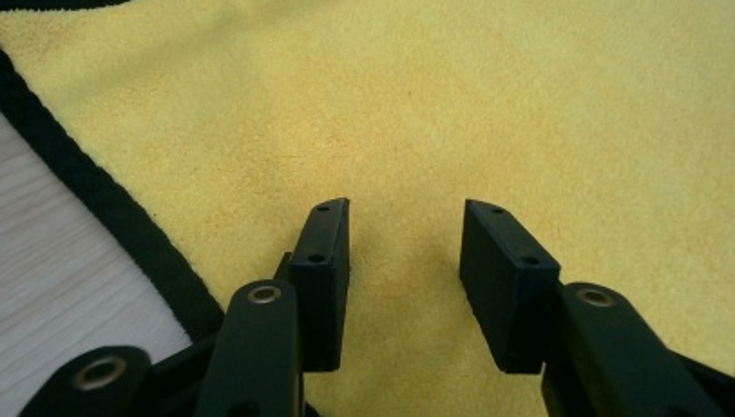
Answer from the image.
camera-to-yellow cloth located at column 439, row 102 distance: 14.8 cm
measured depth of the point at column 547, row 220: 12.5 cm
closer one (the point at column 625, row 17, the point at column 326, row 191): the point at column 326, row 191
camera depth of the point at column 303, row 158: 12.4 cm
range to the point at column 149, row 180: 10.3 cm
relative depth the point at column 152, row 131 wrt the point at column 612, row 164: -2.1 cm
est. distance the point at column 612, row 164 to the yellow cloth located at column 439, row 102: 7.1 cm
